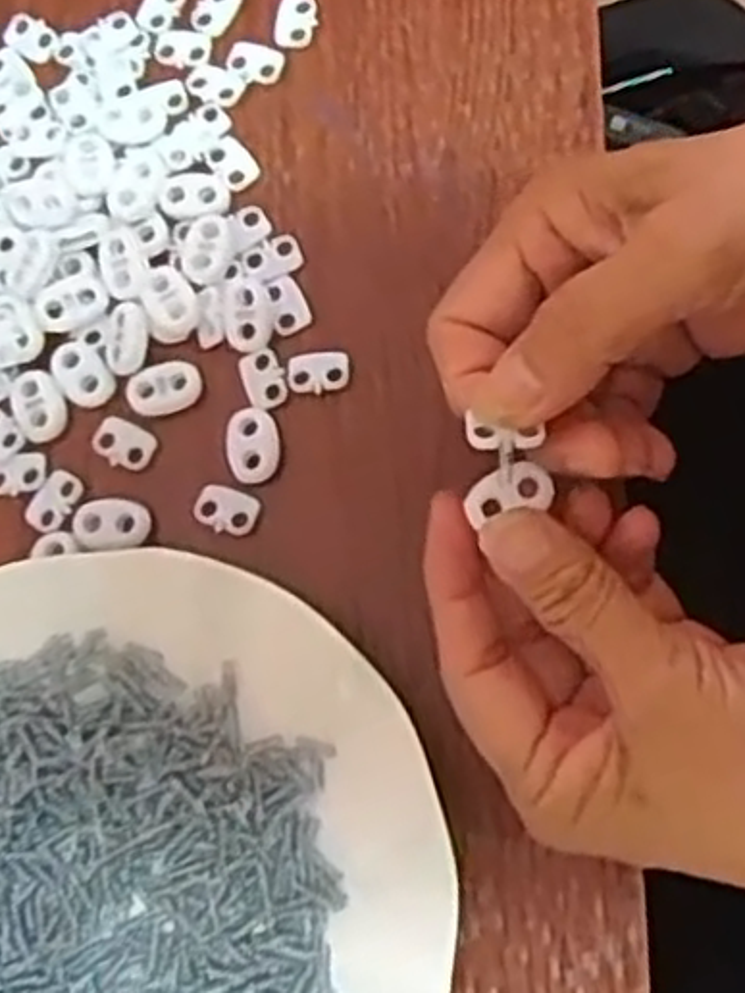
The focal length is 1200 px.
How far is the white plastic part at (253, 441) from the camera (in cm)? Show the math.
Opposite edges: (253, 407), (253, 485)
True size ~ 2.4 cm
Size in pixels = 485 - 407 = 78 px
Depth = focal length * true size / size in pixels = 1200 * 2.4 / 78 = 36.9 cm
